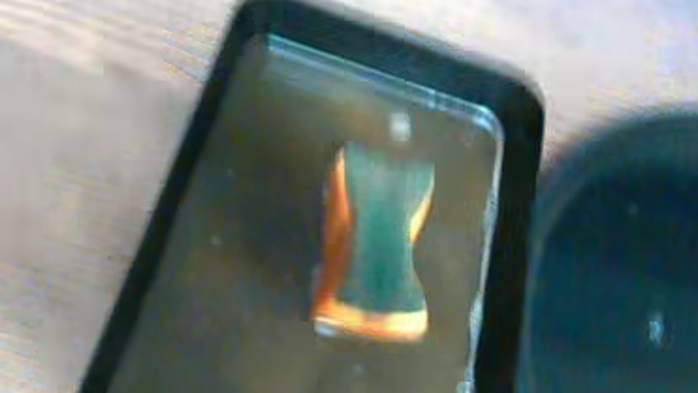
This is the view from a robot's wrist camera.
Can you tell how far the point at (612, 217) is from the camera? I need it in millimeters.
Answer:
388 mm
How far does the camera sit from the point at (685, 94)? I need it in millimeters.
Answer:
457 mm
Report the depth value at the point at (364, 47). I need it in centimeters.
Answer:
36.9 cm
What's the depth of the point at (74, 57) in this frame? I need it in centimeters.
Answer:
34.1 cm
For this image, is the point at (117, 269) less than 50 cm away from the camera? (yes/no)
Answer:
yes
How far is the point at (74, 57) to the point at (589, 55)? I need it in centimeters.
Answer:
34.1 cm
